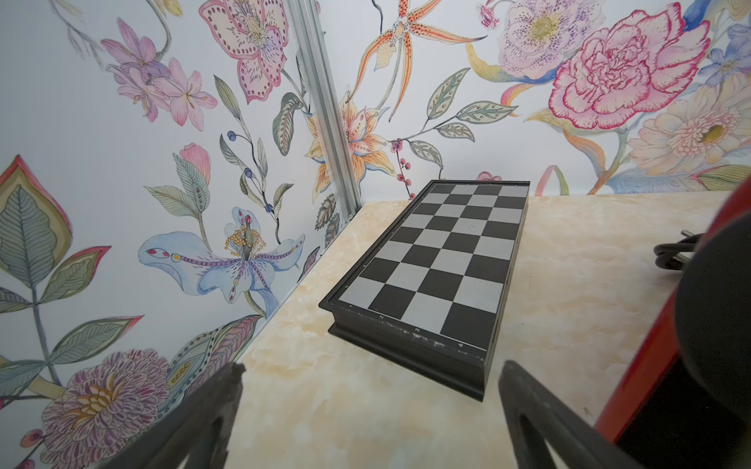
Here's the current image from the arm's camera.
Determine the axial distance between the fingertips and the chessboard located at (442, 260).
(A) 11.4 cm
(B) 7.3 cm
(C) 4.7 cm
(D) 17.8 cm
(D)

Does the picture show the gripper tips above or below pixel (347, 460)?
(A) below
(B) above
(B)

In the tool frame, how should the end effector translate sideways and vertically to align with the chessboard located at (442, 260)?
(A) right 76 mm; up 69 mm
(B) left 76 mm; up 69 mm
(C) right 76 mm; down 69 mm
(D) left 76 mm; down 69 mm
(C)

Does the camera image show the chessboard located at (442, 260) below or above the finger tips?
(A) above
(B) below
(A)

